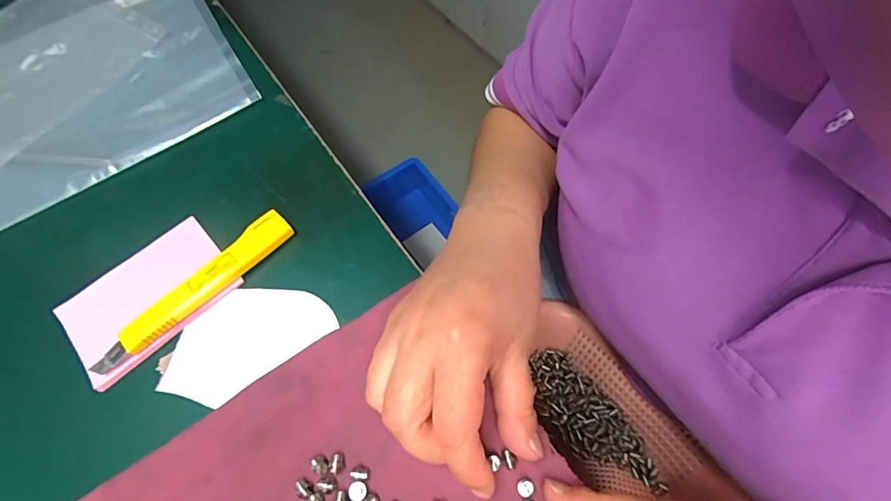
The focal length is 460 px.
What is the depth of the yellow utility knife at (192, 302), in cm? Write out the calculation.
Edge pixels: (95, 372), (284, 218)
True size across the line of sight ~ 14.5 cm
Apparent size = sqrt((284 - 95)**2 + (372 - 218)**2) = 244 px
Depth = focal length * true size / apparent size = 460 * 14.5 / 244 = 27.3 cm
